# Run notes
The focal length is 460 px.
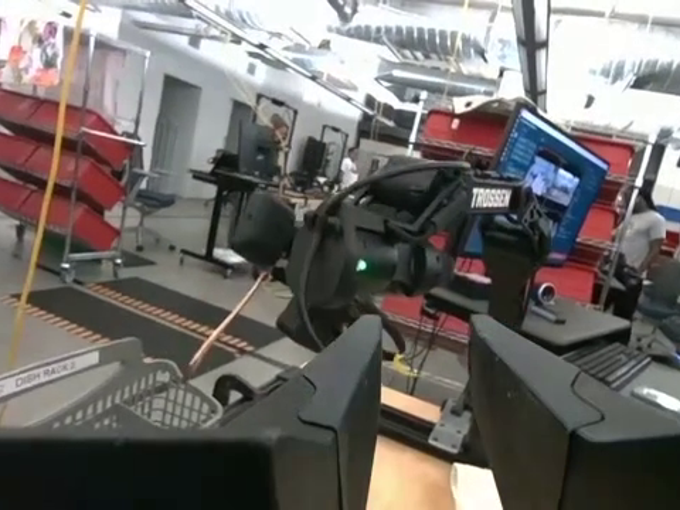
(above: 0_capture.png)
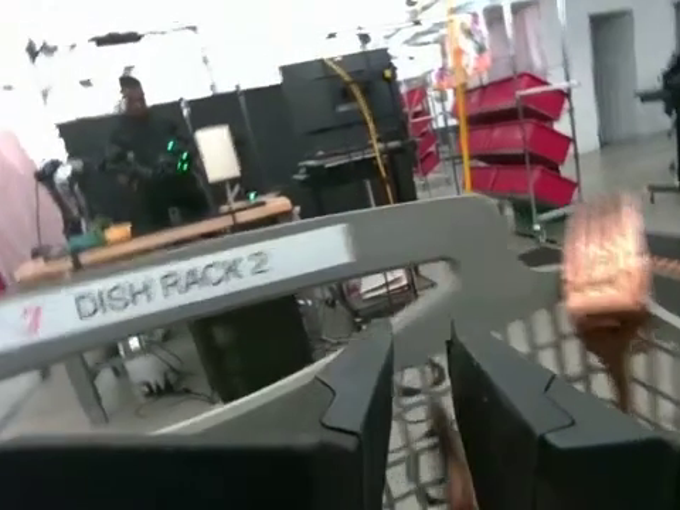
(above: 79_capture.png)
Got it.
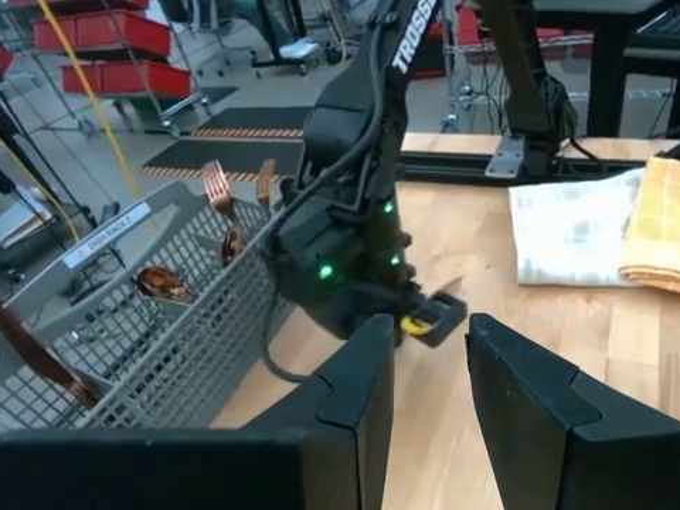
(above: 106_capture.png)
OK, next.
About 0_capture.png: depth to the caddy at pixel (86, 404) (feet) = 1.4
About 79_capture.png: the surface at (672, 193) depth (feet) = 12.2
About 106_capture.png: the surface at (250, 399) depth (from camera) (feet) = 1.7
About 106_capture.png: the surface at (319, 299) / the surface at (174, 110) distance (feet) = 12.6
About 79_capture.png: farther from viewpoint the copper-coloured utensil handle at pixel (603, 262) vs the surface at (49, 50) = surface at (49, 50)
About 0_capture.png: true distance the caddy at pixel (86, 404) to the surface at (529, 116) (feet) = 3.9
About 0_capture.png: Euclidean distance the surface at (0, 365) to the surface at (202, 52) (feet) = 13.0
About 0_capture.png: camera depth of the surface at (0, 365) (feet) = 7.6
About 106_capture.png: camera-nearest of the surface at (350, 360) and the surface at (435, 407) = surface at (350, 360)
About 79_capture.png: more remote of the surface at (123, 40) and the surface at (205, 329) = surface at (123, 40)
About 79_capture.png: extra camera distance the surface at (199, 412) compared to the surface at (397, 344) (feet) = 6.7
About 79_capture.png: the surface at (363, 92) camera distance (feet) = 8.0
